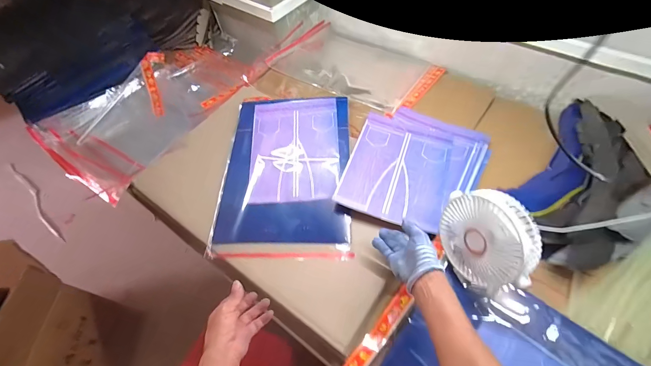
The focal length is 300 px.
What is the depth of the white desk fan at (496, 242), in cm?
49.2
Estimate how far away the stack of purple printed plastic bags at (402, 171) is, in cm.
68.4
